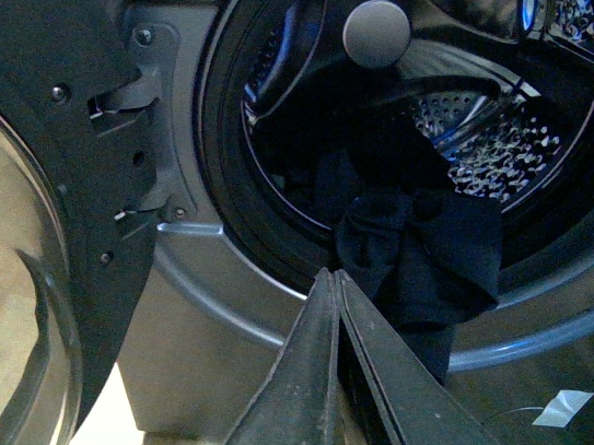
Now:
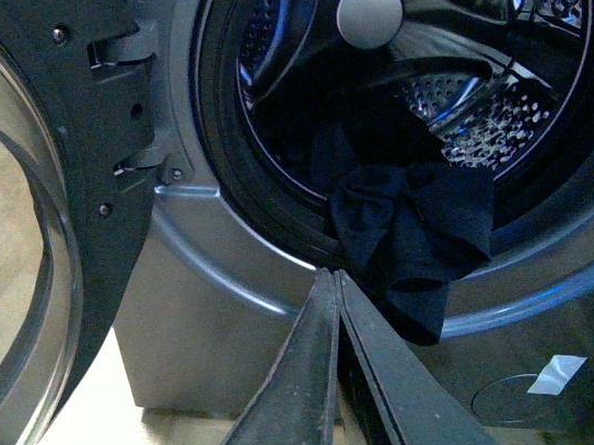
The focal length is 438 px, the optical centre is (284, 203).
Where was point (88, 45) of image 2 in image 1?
[88, 99]
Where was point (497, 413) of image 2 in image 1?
[501, 443]
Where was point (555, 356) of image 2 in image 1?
[561, 391]
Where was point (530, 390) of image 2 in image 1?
[535, 423]
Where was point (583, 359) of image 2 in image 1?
[590, 394]
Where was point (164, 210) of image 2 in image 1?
[167, 246]
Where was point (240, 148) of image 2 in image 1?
[244, 186]
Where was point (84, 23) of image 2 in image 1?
[85, 78]
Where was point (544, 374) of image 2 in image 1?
[550, 407]
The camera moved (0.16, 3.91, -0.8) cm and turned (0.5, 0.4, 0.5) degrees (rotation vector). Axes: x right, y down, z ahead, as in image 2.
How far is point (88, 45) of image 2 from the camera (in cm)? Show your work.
Same point in image 1: (88, 99)
Lens distortion: small
Corrected for the turn = (88, 99) rotated by (-0.5, -0.4, -0.5) degrees = (84, 104)
Parallax in y = 104 - 45 = 59 px
Pixels from centre = 104 - 203 = -99 px
Depth = (focal length × move down - pixels from centre × move ahead) / parallax = (438 × 3.91 - (-99) × (-0.8)) / 59 = (1712.58 - 79.2) / 59 = 1633.38 / 59 = 27.7 cm
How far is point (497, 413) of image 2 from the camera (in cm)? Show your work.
Same point in image 1: (501, 443)
Lens distortion: small
Corrected for the turn = (501, 443) rotated by (-0.5, -0.4, -0.5) degrees = (500, 445)
Parallax in y = 445 - 413 = 32 px
Pixels from centre = 445 - 203 = 242 px
Depth = (focal length × move down - pixels from centre × move ahead) / parallax = (438 × 3.91 - 242 × (-0.8)) / 32 = (1712.58 - (-193.6)) / 32 = 1906.18 / 32 = 59.6 cm
